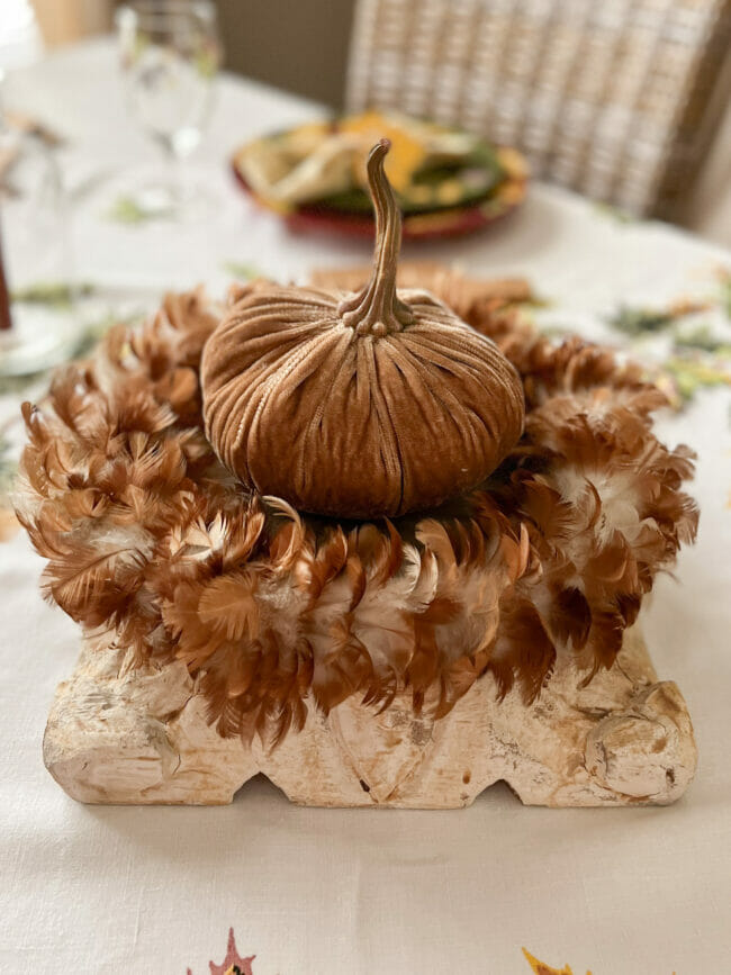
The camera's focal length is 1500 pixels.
the velvet pumpkin_width	14.8 cm.
range to the feather wreath	65.5 cm.
the feather wreath longest visible dimension	30.3 cm.
the pumpkin stem near (382, 280) len	9.0 cm.
